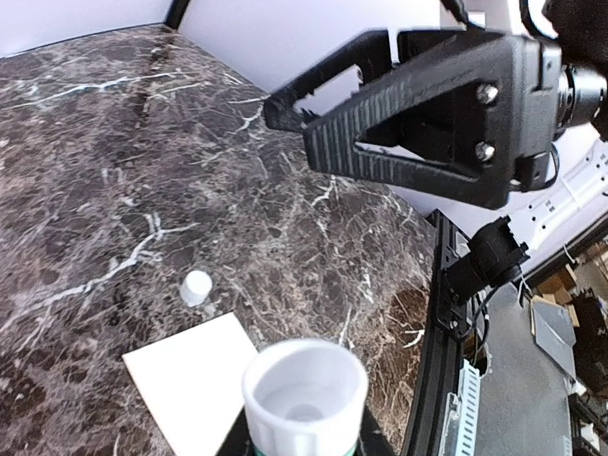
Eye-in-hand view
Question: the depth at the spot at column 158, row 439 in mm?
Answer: 202

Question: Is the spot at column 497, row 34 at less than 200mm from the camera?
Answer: yes

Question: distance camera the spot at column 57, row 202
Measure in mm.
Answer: 265

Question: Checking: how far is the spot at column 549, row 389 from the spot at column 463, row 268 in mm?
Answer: 375

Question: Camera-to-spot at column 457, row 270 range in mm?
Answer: 499

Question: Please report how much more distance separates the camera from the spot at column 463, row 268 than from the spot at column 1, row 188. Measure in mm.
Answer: 257

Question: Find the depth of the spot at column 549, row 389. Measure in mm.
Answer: 526

